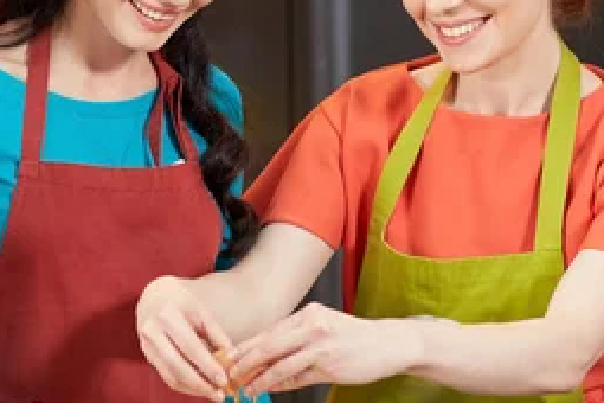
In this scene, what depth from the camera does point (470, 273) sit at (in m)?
2.12

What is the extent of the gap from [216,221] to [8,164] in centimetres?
23

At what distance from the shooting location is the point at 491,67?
2190 mm

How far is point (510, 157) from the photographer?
85.0 inches

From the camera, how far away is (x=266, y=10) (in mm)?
3390

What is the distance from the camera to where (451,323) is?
1977mm

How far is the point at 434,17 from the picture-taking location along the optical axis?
210 cm

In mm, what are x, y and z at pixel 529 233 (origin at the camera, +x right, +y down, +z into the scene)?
(221, 31, 2144)

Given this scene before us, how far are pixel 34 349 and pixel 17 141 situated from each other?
0.67 ft

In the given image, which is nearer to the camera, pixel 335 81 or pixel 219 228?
pixel 219 228

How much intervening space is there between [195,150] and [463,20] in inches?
12.7

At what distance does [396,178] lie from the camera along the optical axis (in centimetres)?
218

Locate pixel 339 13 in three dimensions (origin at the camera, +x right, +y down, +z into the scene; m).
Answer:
(0.06, -0.29, 3.34)

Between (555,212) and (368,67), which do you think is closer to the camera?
(555,212)

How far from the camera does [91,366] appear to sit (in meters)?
2.14

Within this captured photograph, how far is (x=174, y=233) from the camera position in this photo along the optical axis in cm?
219

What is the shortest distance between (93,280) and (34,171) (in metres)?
0.12

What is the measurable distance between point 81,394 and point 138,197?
0.67ft

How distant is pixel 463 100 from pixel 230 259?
285mm

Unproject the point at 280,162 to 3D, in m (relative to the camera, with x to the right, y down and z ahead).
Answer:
(-0.02, -0.04, 2.28)

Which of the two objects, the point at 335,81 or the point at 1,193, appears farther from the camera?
the point at 335,81
